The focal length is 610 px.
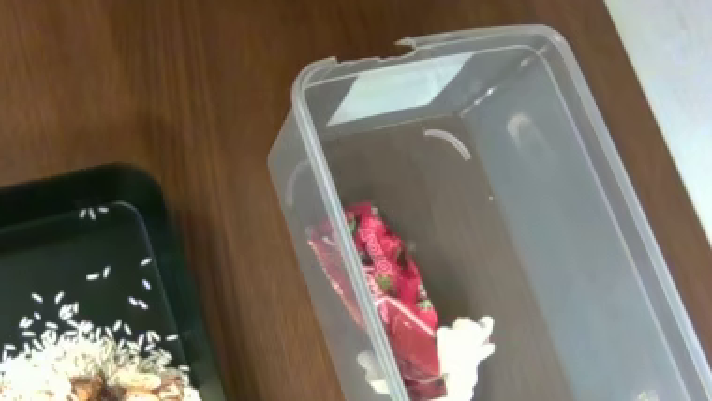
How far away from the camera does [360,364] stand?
1.160ft

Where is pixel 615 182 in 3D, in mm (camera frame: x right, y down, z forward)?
(152, -10, 384)

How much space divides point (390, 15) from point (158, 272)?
270 millimetres

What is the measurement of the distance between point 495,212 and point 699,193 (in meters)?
0.200

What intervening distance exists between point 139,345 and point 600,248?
0.951 feet

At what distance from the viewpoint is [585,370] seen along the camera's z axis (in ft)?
1.412

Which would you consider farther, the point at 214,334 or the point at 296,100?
the point at 214,334

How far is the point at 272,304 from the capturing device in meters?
0.376

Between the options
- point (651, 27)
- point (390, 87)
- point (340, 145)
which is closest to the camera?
point (390, 87)

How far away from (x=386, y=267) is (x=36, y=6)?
0.922ft

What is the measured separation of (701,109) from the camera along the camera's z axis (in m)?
0.531

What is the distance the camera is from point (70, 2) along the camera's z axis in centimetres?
38.8

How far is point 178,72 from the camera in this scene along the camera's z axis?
1.319ft

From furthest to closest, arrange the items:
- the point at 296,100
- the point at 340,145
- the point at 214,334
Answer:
the point at 340,145 → the point at 214,334 → the point at 296,100

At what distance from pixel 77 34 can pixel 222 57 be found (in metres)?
0.095

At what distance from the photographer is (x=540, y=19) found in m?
0.549

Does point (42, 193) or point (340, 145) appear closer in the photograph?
point (42, 193)

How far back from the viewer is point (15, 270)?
31.8 cm

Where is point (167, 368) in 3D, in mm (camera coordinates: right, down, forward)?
(-108, 96, 333)

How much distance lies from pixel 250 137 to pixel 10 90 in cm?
15.1

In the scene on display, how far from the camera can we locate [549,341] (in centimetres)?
44.8

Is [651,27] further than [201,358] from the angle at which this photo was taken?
Yes

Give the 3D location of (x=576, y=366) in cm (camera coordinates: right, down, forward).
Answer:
(15.3, 11.7, 43.8)
